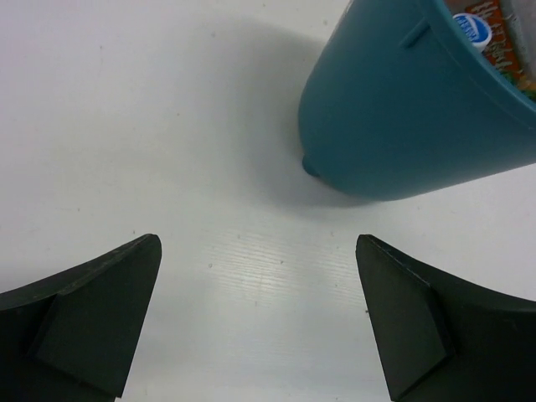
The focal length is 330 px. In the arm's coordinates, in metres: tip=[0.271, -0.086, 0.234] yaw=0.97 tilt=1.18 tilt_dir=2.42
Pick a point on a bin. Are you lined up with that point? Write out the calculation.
Bin: at (402, 109)
Where the gripper would land if it went straight down: (207, 276)
Error right in the image ≈ 0.106 m
Error up in the image ≈ 0.098 m
Image right, in the arm's axes = (cos(yaw), sin(yaw)) = (cos(0.97), sin(0.97)) = (0.565, 0.825)
Image up, in the arm's axes = (-sin(yaw), cos(yaw)) = (-0.825, 0.565)
Move = error right * image right + error up * image up = 0.106 * (0.565, 0.825) + 0.098 * (-0.825, 0.565) = (-0.021, 0.143) m
Goal = tip + move = (0.271, -0.086) + (-0.021, 0.143) = (0.250, 0.057) m
Distance to move = sqrt((-0.021)^2 + 0.143^2) = 0.145 m
Lined up (within 0.02 m)? 0.145 >= 0.02, so no
